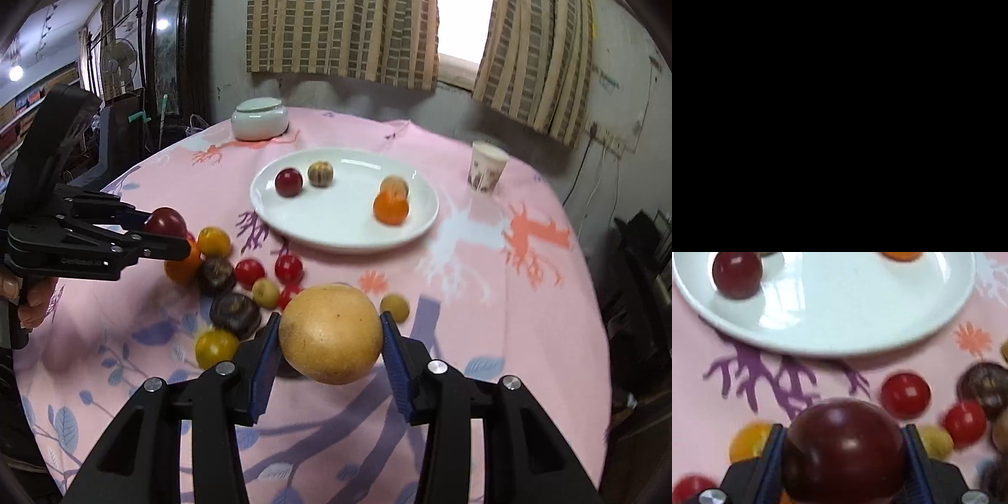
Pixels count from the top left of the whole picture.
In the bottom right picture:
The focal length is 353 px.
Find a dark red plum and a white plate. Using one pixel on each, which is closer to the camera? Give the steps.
Dark red plum: at (844, 461), depth ≈ 9.2 cm
White plate: at (825, 323), depth ≈ 25.0 cm
Compare the depths: 9.2 < 25.0
Closer to the camera: dark red plum
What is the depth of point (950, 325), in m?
0.269
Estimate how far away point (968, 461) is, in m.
0.202
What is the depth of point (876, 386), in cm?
23.0
